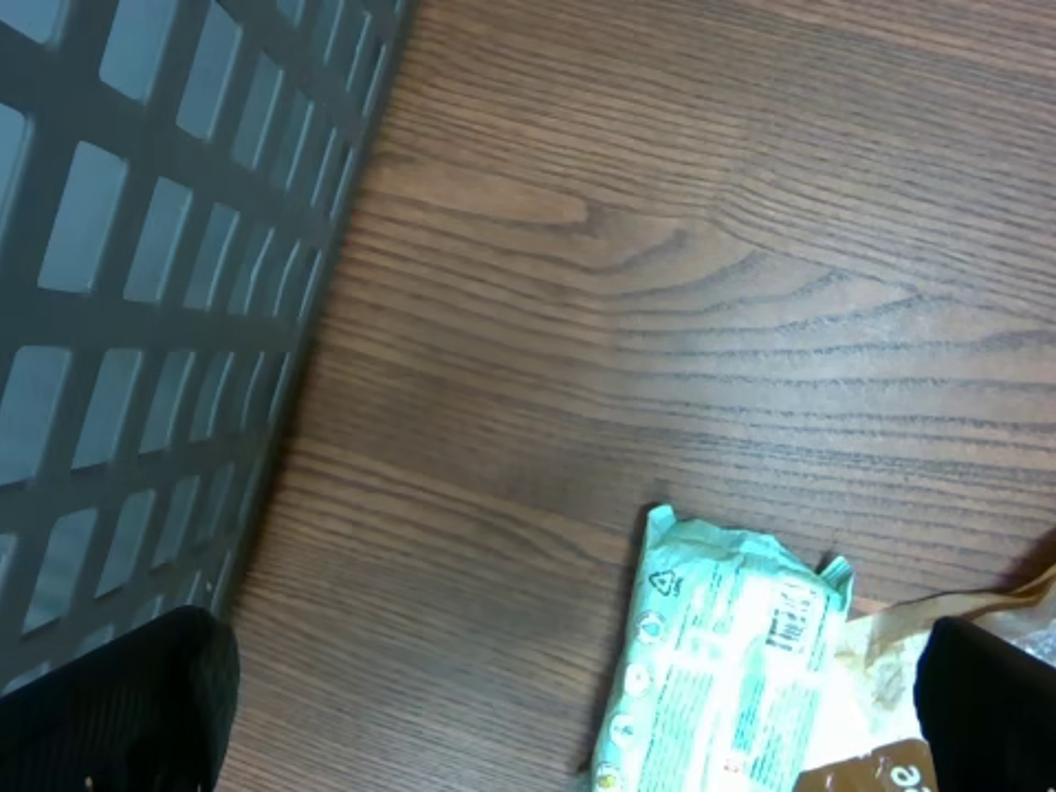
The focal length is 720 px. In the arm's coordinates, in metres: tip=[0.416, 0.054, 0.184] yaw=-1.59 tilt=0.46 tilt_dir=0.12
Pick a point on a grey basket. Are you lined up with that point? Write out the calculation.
Grey basket: at (115, 144)
Spot straight below the gripper: (593, 484)
Gap right in the picture ≈ -0.085 m
Gap up in the picture ≈ 0.078 m
Picture right, in the arm's axes = (cos(yaw), sin(yaw)) = (cos(-1.59), sin(-1.59)) = (-0.019, -1.000)
Picture up, in the arm's axes = (-sin(yaw), cos(yaw)) = (1.000, -0.019)
Move = gap right × picture right + gap up × picture up = -0.085 × (-0.019, -1.000) + 0.078 × (1.000, -0.019) = (0.080, 0.084) m
Target = tip + move = (0.416, 0.054) + (0.080, 0.084) = (0.496, 0.138) m
Distance to move = √(0.080² + 0.084²) = 0.116 m
Lined up (within 0.02 m)? 0.116 ≥ 0.02, so no
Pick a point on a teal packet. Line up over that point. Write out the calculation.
Teal packet: at (735, 617)
Spot straight below the gripper: (593, 484)
Gap right in the picture ≈ 0.053 m
Gap up in the picture ≈ -0.045 m
Picture right, in the arm's axes = (cos(yaw), sin(yaw)) = (cos(-1.59), sin(-1.59)) = (-0.019, -1.000)
Picture up, in the arm's axes = (-sin(yaw), cos(yaw)) = (1.000, -0.019)
Move = gap right × picture right + gap up × picture up = 0.053 × (-0.019, -1.000) + (-0.045) × (1.000, -0.019) = (-0.046, -0.052) m
Target = tip + move = (0.416, 0.054) + (-0.046, -0.052) = (0.370, 0.002) m
Distance to move = √((-0.046)² + (-0.052)²) = 0.069 m
Lined up before moving (within 0.02 m)? 0.069 ≥ 0.02, so no
